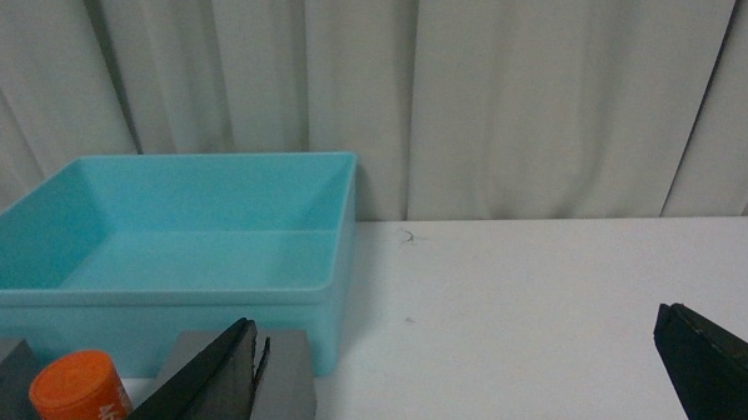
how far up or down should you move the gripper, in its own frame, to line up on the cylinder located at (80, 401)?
down 0.185 m
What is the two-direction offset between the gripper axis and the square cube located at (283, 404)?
left 0.076 m, then down 0.178 m
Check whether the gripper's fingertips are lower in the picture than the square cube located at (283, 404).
no
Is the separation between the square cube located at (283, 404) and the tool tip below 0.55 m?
yes
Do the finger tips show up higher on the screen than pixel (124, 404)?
yes
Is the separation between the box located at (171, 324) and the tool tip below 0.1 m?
no
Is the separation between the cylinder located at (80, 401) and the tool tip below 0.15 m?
no
